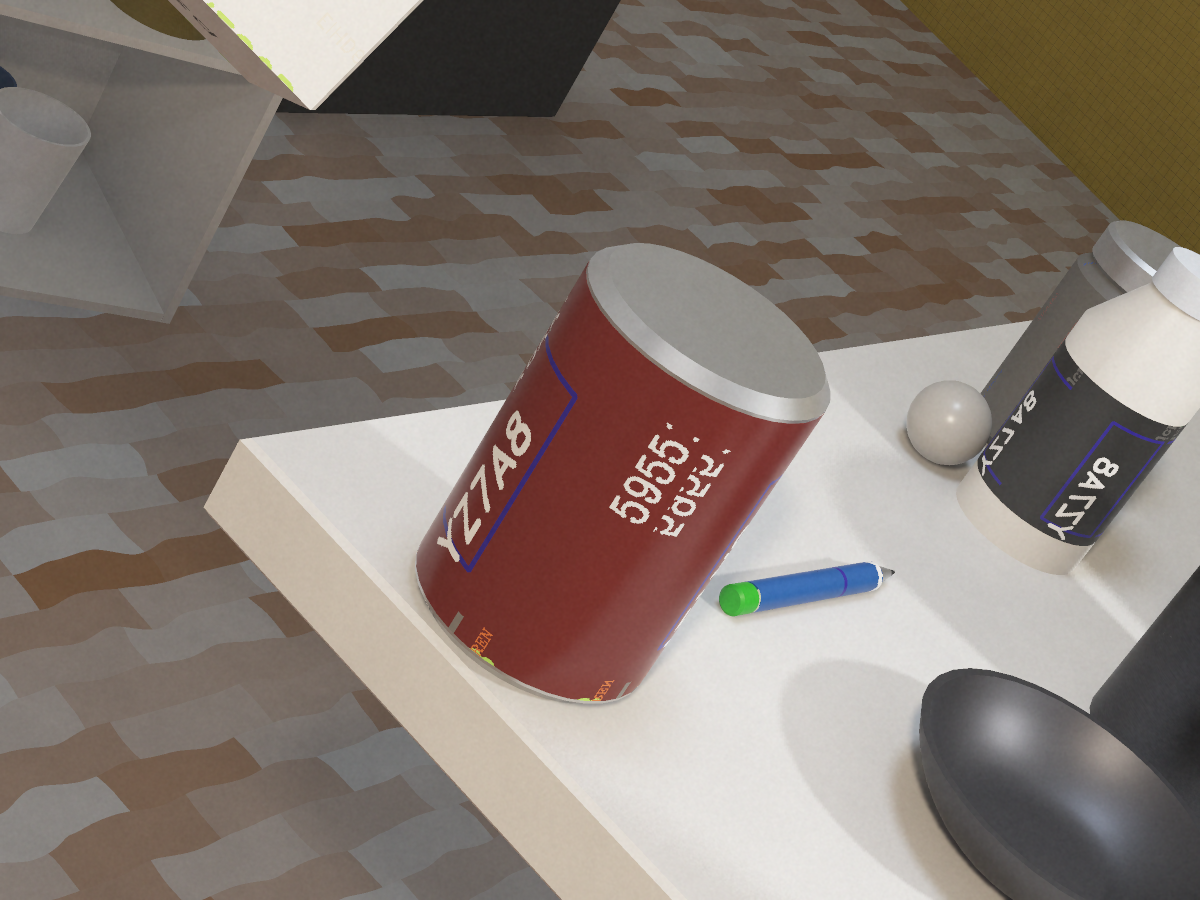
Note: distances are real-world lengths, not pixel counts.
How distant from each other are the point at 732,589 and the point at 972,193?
3.066 meters

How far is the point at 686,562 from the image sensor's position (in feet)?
1.947

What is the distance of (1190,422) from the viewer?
1.075 meters

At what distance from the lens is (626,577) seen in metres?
0.590

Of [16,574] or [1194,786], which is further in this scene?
[16,574]

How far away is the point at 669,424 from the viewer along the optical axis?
567mm

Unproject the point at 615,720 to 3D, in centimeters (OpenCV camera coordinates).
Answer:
(0.4, 7.5, 62.4)

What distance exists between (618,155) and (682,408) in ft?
8.088

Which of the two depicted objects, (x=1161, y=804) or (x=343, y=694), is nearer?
(x=1161, y=804)

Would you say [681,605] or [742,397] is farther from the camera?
[681,605]

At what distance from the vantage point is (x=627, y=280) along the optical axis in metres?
0.582

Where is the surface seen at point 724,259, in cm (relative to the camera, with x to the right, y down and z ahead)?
(16.0, -24.5, 289.2)

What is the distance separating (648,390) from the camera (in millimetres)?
565

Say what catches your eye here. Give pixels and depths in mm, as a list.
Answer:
- bottle [1092,423]: 819 mm
- pen [801,588]: 721 mm

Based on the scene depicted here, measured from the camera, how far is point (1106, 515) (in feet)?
2.761

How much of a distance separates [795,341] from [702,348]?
0.044 metres

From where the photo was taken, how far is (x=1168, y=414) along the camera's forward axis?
81.6cm

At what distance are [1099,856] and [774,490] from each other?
17.5 centimetres
